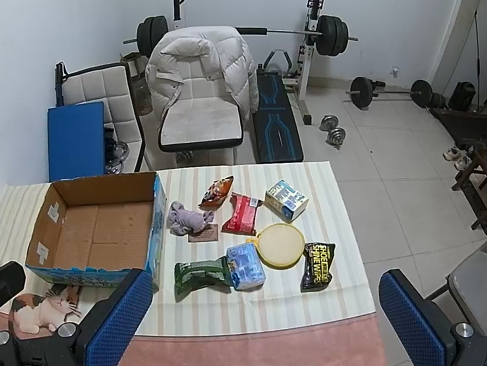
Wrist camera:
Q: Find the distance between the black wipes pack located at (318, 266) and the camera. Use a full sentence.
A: From the viewpoint of this photo, the black wipes pack located at (318, 266) is 0.566 m away.
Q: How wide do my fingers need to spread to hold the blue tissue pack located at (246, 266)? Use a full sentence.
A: The estimated width of the blue tissue pack located at (246, 266) is 0.071 m.
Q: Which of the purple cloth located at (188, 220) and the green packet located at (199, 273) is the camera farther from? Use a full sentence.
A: Measured from the camera, the farther of the purple cloth located at (188, 220) and the green packet located at (199, 273) is the purple cloth.
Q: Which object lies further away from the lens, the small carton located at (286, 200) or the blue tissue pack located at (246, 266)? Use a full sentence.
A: Seen from the camera, of the small carton located at (286, 200) and the blue tissue pack located at (246, 266) the further one is the small carton.
